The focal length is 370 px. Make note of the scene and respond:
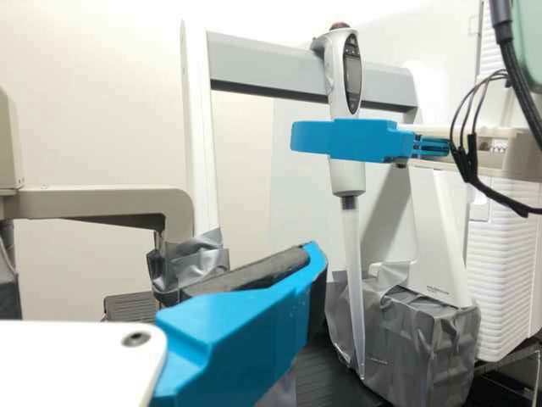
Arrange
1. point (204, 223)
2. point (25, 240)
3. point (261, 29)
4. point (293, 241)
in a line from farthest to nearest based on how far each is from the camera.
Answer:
point (261, 29)
point (25, 240)
point (293, 241)
point (204, 223)

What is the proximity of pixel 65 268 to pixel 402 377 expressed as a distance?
30.46 inches

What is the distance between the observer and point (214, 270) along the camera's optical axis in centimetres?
28.6

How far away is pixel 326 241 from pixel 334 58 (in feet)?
1.023

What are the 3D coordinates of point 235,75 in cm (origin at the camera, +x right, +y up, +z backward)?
(-3.3, 12.0, -34.6)

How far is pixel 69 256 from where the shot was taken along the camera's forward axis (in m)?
0.867

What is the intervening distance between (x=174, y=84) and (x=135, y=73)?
0.296ft

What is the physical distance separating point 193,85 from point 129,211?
0.124 m

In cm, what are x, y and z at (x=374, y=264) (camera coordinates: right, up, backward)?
(14.1, -8.3, -50.4)

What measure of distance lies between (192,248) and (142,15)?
793 millimetres

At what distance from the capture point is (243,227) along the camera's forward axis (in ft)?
3.394

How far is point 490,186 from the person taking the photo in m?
0.423

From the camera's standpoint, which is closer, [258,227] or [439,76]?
[439,76]

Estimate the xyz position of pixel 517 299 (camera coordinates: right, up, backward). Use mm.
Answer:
(303, -118, -459)

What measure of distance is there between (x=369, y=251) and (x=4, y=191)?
0.432 meters

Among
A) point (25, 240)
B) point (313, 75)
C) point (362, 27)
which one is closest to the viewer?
point (313, 75)

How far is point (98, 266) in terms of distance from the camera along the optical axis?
0.893 meters

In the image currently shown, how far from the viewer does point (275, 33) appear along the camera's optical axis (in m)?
1.009

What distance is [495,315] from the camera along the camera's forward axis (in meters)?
0.421

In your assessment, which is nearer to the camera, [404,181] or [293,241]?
[404,181]

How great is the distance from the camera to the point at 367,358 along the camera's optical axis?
43.7 cm

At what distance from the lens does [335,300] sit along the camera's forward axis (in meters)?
0.516

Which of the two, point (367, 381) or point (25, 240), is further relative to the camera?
point (25, 240)
